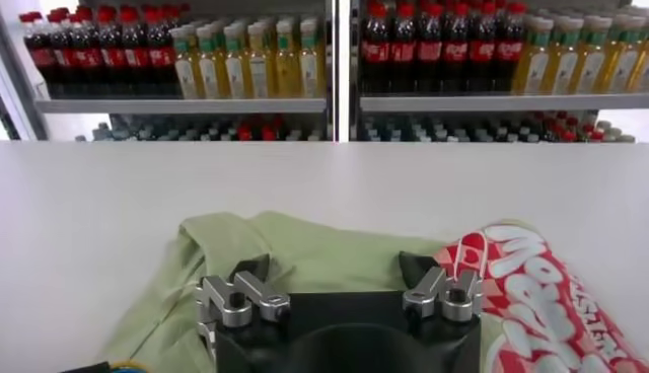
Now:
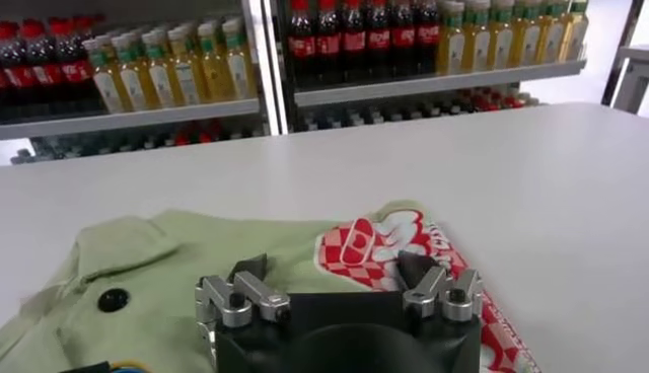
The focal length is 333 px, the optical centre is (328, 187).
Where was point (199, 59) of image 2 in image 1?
[273, 55]
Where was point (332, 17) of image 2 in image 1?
[409, 25]
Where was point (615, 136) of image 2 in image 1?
out of view
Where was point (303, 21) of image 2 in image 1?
[380, 27]
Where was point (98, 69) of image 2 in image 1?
[180, 56]
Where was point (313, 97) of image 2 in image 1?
[379, 103]
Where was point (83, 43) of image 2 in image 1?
[170, 30]
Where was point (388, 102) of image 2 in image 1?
[453, 116]
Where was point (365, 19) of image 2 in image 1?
[443, 30]
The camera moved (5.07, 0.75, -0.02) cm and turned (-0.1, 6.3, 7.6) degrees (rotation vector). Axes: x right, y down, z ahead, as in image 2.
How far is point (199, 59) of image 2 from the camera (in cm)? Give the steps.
In image 1: (273, 55)
Lens distortion: small
With the camera's turn undone = (273, 55) rotated by (0.1, -6.3, -7.6) degrees = (217, 62)
Parallax in x = 217 - 199 = 18 px
Pixels from centre = 217 - 328 = -111 px
Depth = (focal length · move right - pixels from centre · move ahead) / parallax = (333 · 5.07 - (-111) · (-0.02)) / 18 = (1688.31 - 2.22) / 18 = 1686.09 / 18 = 93.7 cm
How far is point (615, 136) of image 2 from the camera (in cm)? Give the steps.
In image 1: out of view, so can't triangulate
Depth by eye ≈ 37.4 cm
